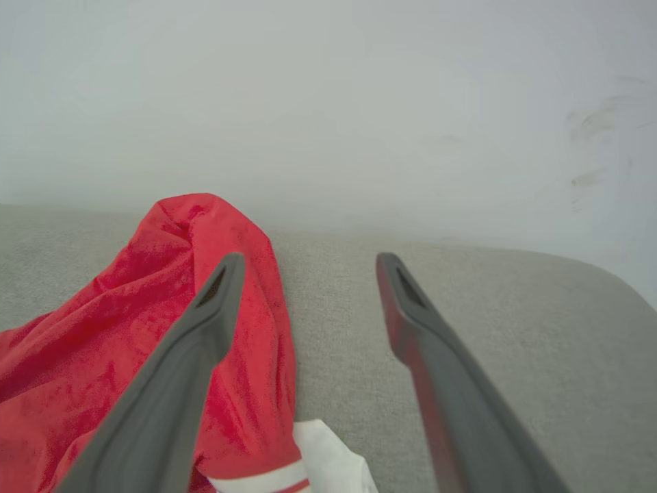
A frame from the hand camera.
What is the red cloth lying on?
A grey surface

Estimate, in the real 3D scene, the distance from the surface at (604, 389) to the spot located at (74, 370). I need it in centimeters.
40.7 centimetres

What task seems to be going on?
Handling or picking up clothes

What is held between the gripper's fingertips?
Nothing

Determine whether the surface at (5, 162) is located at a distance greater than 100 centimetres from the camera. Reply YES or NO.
NO

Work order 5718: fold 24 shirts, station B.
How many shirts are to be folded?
The work order calls for 24 shirts to be folded.

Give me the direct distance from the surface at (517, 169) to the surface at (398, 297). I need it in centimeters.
52.0 centimetres

